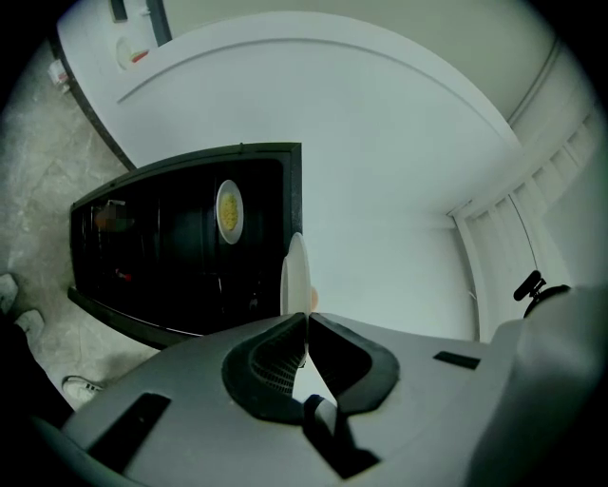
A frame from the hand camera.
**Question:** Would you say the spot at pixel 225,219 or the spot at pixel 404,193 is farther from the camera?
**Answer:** The spot at pixel 404,193

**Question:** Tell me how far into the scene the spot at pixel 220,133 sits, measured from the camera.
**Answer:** 46.9 cm

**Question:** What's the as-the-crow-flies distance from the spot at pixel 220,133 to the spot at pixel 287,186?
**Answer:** 54.8 cm

